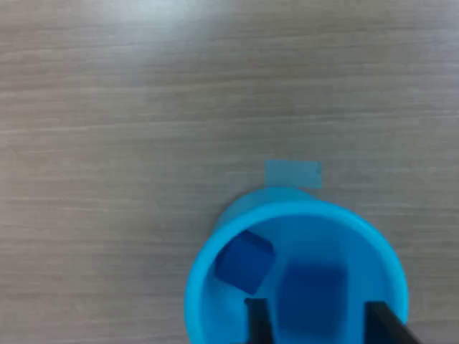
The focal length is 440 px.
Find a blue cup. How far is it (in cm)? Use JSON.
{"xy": [282, 246], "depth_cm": 26.1}
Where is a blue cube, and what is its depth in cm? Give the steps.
Location: (244, 261)
Edge pixels: (231, 284), (259, 236)
Apparent size = sqrt((259 - 231)^2 + (284 - 236)^2) = 56 px
True size ≈ 3.2 cm
Distance from the camera = focal length * true size / apparent size = 440 * 3.2 / 56 = 25.1 cm
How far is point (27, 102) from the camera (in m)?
0.253
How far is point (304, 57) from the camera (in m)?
0.251
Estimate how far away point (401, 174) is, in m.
0.263
